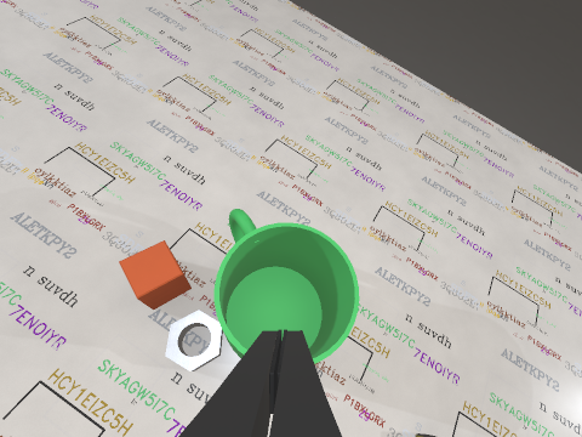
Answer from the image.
Question: Determine whether the mug at 285,285 is positioned at a distance of less than 47 cm from the camera.
Answer: Yes

Question: Please report the distance between the lens and the block at 155,276. Give it in cm. Round it.
Answer: 23

Question: Determine the distance from the nut at 182,331 to point 469,384. Give it in cm. Round it.
Answer: 26

Question: Are the camera and point 531,217 separated by more than 70 cm?
Answer: No

